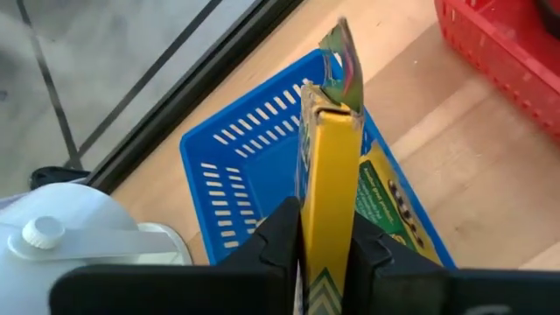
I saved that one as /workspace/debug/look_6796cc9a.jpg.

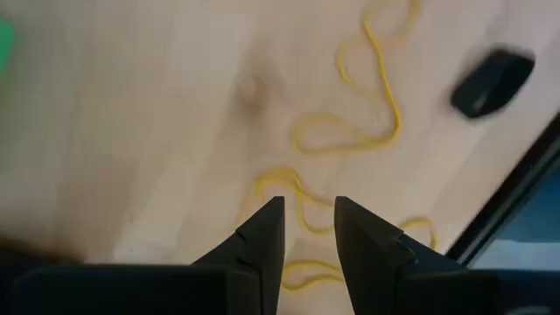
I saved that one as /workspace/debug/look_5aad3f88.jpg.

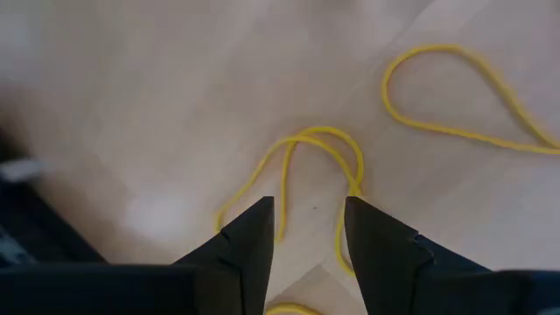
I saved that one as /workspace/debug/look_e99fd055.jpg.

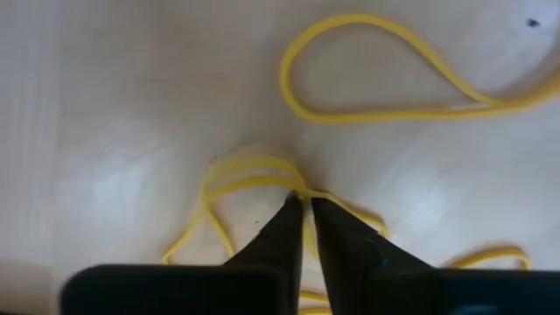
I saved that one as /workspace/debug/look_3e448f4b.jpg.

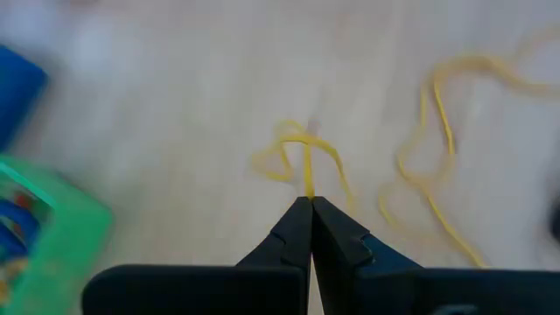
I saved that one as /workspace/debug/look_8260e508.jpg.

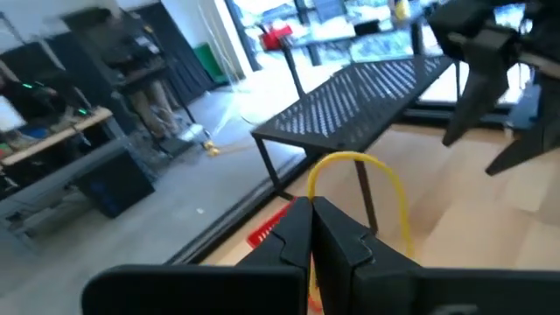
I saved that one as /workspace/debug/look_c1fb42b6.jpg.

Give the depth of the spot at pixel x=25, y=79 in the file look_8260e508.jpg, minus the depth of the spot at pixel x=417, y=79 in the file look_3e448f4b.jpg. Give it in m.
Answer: 0.19 m
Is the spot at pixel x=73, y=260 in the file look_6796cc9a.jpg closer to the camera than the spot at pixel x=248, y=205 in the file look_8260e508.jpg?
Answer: yes
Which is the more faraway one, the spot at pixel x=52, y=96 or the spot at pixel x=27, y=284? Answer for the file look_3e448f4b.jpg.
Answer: the spot at pixel x=27, y=284
